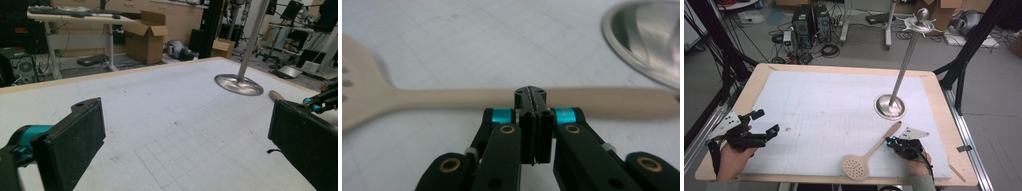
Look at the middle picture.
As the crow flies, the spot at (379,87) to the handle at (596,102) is 17.0cm.
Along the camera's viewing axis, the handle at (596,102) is 11.0cm out.
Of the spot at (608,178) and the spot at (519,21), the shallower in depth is the spot at (608,178).
